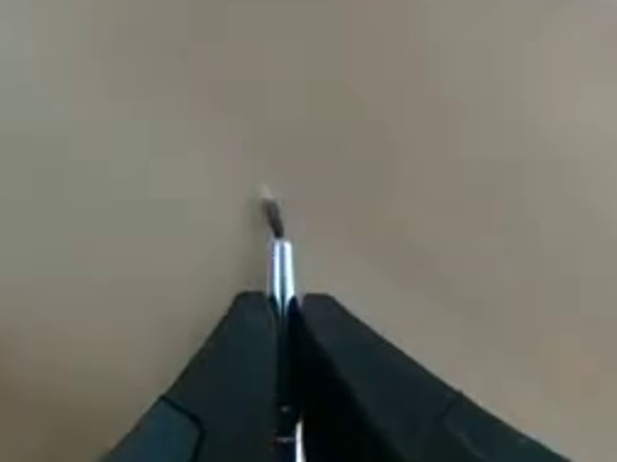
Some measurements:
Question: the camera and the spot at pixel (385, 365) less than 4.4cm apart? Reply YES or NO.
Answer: NO

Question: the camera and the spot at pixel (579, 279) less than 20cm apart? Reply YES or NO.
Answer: YES

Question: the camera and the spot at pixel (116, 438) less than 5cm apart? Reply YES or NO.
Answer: NO

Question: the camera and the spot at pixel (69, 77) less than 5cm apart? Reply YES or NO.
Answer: NO

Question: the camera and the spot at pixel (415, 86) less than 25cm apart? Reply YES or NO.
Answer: YES

